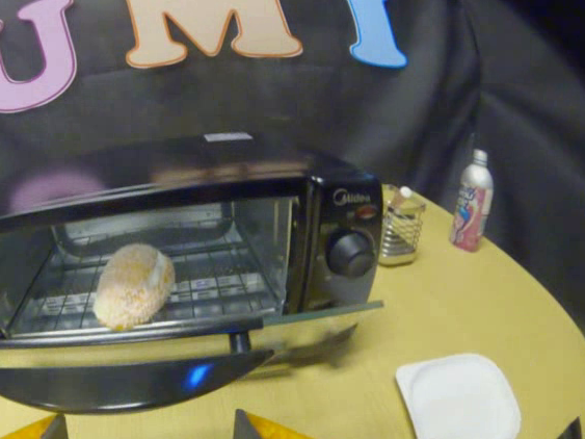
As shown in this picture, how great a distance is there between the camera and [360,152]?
32.46 inches

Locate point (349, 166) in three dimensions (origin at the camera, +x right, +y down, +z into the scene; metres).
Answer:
(0.047, -0.047, 0.262)

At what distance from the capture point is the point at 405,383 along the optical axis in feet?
0.931

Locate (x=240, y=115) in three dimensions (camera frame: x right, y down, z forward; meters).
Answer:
(-0.089, -0.250, 0.688)

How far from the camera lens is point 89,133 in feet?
1.914

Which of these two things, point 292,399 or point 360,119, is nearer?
point 292,399

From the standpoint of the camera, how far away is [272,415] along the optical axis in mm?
242

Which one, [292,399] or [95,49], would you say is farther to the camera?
[95,49]

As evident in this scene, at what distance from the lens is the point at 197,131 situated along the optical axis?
669 mm

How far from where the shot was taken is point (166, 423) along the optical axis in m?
0.212

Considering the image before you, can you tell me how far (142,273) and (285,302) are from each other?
0.115 metres

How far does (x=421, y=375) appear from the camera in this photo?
0.957 feet

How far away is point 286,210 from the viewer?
0.243 m

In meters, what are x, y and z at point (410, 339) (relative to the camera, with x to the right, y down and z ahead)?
(0.150, 0.143, 0.362)

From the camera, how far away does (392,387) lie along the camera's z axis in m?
0.290

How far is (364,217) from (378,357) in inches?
7.25

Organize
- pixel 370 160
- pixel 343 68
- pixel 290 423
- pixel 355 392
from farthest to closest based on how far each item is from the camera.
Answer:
pixel 370 160, pixel 343 68, pixel 355 392, pixel 290 423

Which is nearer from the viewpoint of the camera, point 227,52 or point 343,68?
point 227,52

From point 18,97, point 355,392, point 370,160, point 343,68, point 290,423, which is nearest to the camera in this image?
point 290,423

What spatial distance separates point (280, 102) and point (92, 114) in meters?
0.385

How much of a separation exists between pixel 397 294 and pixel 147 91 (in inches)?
23.45

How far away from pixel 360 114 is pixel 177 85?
418 millimetres

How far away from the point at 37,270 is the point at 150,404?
0.295 meters
